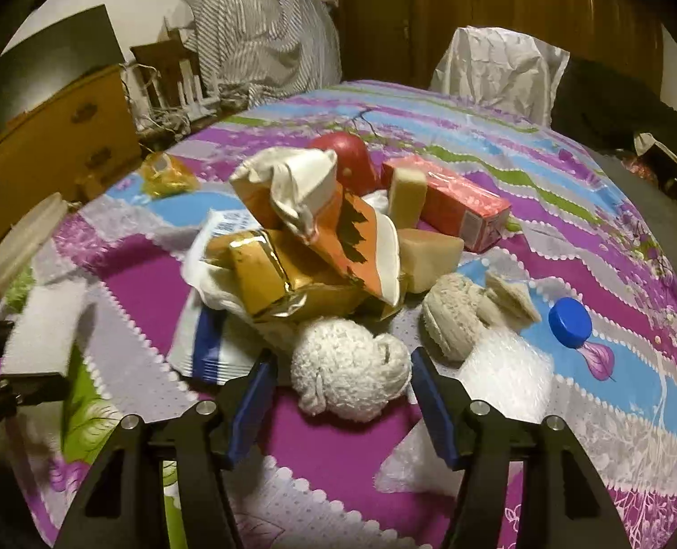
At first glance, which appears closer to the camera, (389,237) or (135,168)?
(389,237)

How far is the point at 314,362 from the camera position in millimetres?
107

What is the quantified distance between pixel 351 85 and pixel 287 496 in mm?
1094

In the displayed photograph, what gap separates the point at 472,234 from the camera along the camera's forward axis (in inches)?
8.21

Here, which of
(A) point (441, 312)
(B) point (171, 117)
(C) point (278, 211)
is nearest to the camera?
(C) point (278, 211)

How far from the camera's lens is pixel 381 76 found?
1.998 meters

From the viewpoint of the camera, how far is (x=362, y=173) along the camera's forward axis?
236 millimetres

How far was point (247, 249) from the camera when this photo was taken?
4.14 inches

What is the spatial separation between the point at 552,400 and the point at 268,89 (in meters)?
1.496

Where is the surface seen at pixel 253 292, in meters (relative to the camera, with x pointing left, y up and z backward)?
(0.033, -0.007, -0.105)

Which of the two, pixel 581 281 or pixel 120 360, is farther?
pixel 581 281

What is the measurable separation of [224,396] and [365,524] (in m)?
0.084

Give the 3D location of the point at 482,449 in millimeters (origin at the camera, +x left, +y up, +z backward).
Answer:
(-37, -45, -55)

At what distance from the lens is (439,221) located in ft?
0.759

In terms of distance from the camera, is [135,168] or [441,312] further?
[135,168]

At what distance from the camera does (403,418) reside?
0.390 ft

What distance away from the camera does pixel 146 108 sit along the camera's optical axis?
0.863 meters

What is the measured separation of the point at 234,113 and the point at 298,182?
124.5 cm

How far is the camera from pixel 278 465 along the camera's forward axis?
0.342ft

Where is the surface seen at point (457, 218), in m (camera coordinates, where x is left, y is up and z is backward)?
(-0.100, 0.048, -0.216)

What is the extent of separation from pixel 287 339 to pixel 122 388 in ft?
0.397

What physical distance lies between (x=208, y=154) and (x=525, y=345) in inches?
18.14

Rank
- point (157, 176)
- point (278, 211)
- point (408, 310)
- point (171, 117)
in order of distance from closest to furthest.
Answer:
1. point (278, 211)
2. point (408, 310)
3. point (157, 176)
4. point (171, 117)
